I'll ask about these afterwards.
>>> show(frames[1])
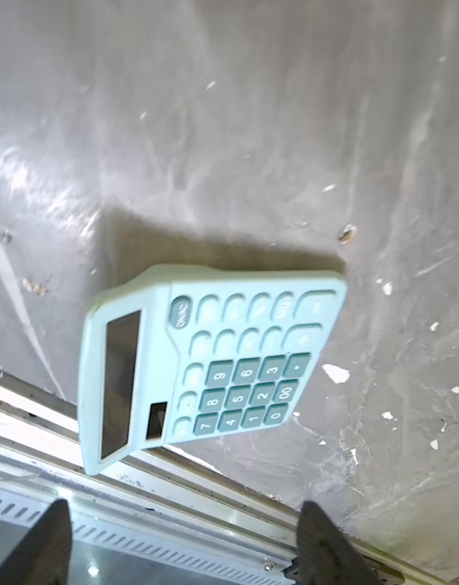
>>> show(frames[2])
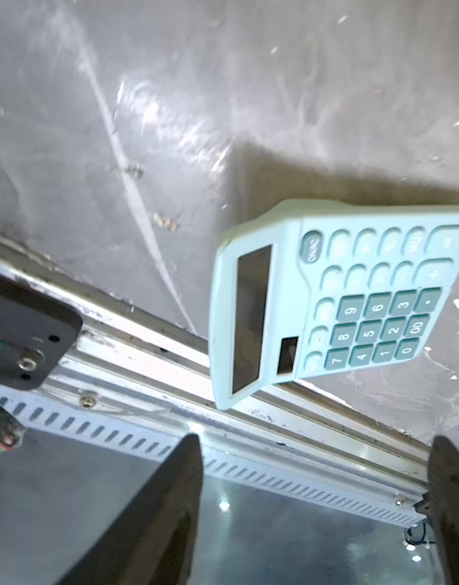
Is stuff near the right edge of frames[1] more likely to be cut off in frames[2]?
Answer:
Yes.
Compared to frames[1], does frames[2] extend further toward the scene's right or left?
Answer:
Left.
